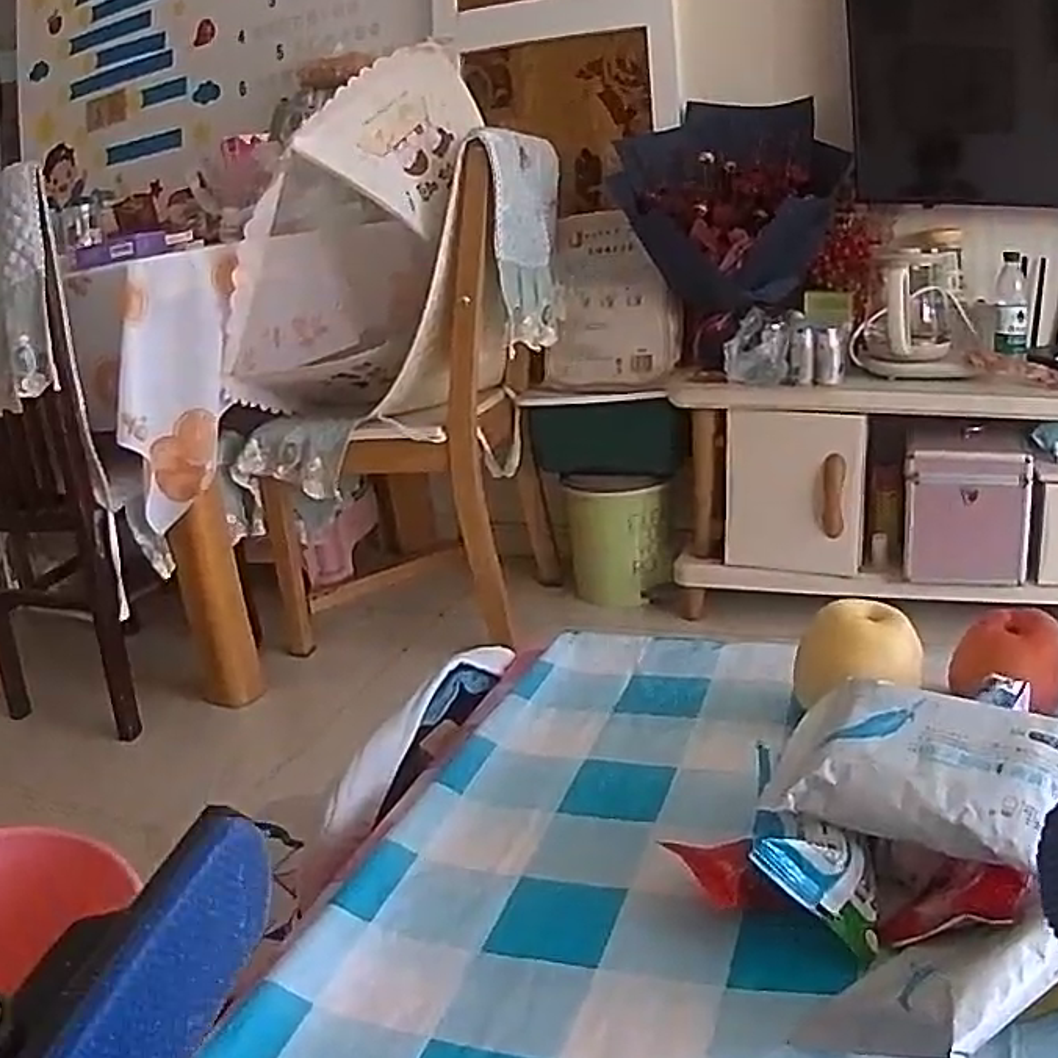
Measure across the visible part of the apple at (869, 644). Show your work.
Actual span: about 7.4 cm
Edge pixels: (795, 660), (918, 634)
Span in pixels = sqrt((918 - 795)^2 + (660 - 634)^2) = 126 px
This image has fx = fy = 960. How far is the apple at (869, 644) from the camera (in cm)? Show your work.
Distance = focal length * actual span / span in pixels = 960 * 7.4 / 126 = 56.4 cm
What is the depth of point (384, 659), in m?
1.704
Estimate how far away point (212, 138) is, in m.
2.092
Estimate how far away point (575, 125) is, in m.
1.837
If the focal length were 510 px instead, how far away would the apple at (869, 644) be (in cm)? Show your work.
Distance = focal length * actual span / span in pixels = 510 * 7.4 / 126 = 30.0 cm
